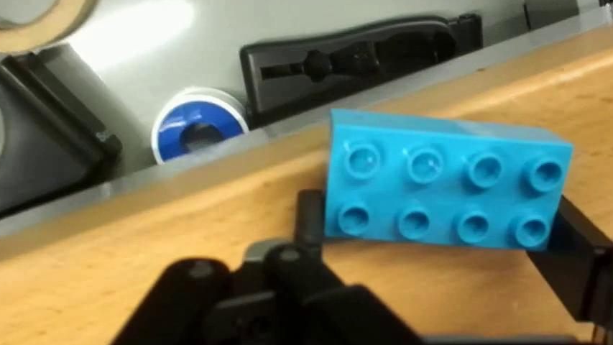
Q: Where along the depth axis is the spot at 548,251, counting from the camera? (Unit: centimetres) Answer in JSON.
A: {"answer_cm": 14.8}
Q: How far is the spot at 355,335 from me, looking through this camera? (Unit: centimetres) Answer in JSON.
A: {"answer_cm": 8.6}
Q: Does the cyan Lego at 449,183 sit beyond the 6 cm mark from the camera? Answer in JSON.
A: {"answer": true}
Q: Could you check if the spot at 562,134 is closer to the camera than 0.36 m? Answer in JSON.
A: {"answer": true}
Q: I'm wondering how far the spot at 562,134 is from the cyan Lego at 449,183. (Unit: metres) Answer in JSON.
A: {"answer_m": 0.044}
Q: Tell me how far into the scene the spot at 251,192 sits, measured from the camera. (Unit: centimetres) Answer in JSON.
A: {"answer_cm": 16.5}
